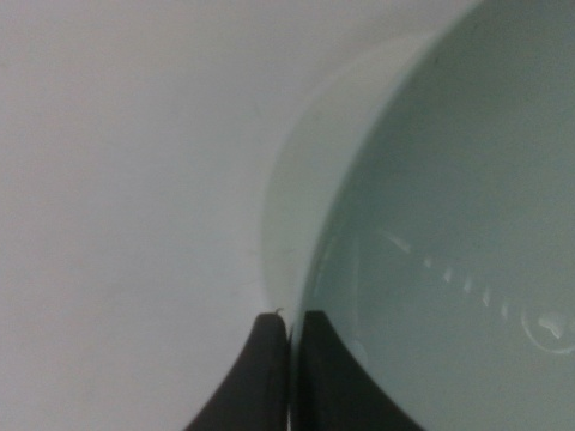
Q1. What is the distance between the camera and the spot at pixel (431, 210)?
A1. 5.3 inches.

Q2. Determine whether the spot at pixel (62, 145) or the spot at pixel (452, 351) is closer to the camera.
A2. The spot at pixel (452, 351).

Q3. Which one's nearer, the spot at pixel (169, 284) or the spot at pixel (569, 279)?
A3. The spot at pixel (569, 279).

